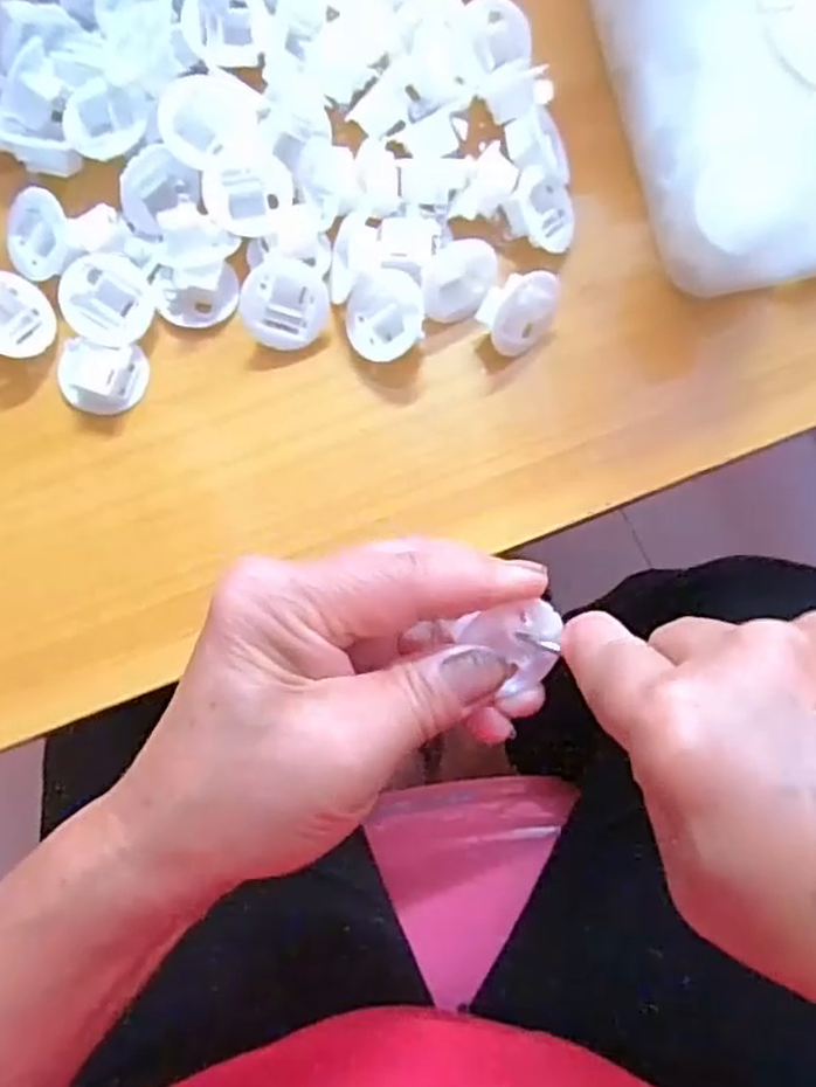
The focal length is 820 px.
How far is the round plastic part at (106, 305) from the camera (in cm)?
31.3
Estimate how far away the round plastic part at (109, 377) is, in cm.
31.5
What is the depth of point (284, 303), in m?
0.315
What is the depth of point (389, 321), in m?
0.308
